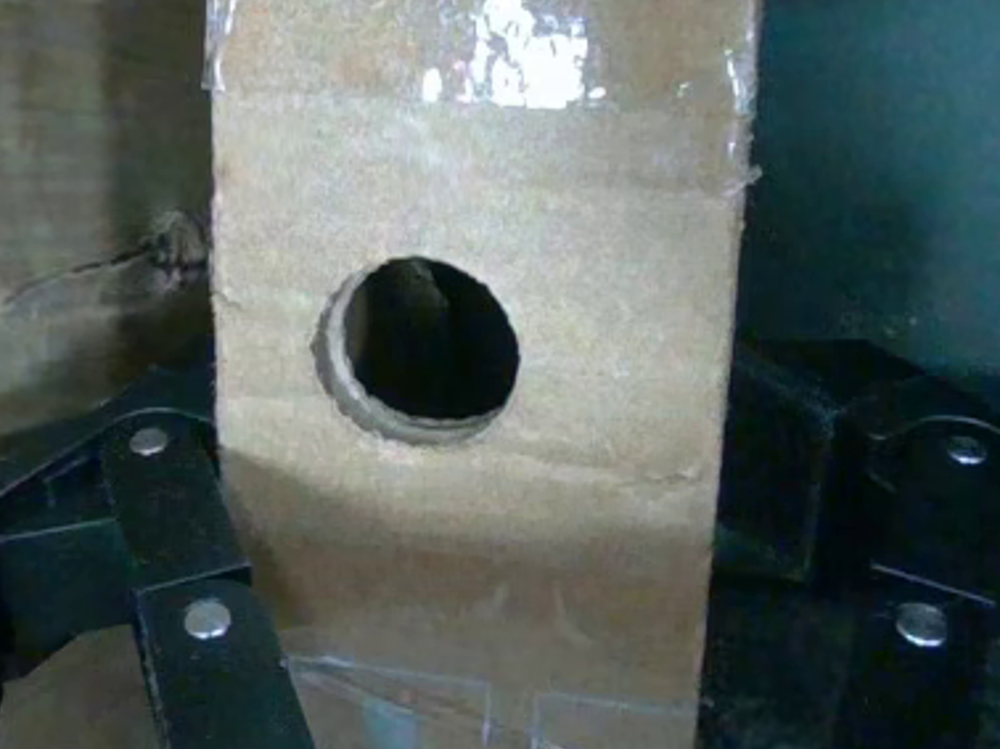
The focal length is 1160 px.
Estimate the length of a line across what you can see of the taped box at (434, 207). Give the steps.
Actual size ≈ 5.2 cm
Edge pixels: (215, 207), (742, 207)
Apparent size = 742 - 215 = 527 px
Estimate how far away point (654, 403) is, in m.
0.113
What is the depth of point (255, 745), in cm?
8.3
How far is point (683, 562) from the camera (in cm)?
11.6
